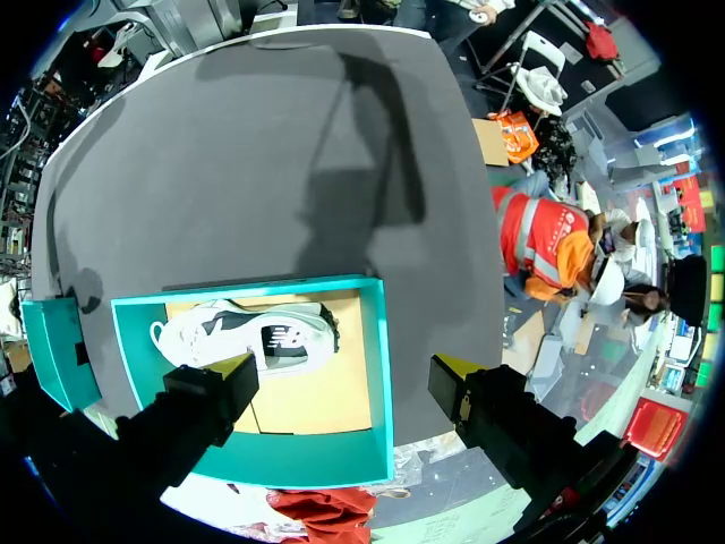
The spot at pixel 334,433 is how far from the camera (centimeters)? ~36.7 centimeters
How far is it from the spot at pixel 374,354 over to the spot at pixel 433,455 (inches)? ~57.9 inches
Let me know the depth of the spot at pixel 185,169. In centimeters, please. ~34.0 centimeters
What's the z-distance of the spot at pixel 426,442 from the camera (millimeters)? ~1142 millimeters
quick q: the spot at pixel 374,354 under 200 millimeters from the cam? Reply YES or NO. NO
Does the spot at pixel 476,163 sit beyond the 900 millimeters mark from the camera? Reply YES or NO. NO
